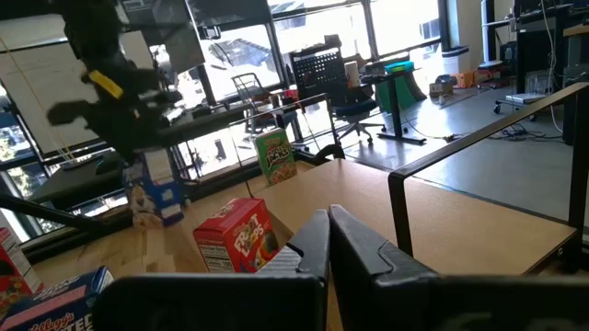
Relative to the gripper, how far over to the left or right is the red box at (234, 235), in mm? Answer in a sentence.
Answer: Measured left/right from the fingertips, the red box at (234, 235) sits 76 mm left.
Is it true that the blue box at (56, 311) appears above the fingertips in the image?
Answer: No.
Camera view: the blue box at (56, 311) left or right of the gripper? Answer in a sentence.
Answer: In the photo, the blue box at (56, 311) is found to the left of the gripper.
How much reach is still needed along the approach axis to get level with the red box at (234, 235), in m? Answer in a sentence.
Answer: Looking down the gripper's axis, the fingertips are behind the red box at (234, 235) by 0.155 m.
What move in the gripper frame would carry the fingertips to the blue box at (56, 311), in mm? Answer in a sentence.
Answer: Move the gripper 196 mm left, 127 mm down and 76 mm forward.
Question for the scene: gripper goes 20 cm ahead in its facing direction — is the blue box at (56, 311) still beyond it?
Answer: no
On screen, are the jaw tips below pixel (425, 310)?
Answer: No.
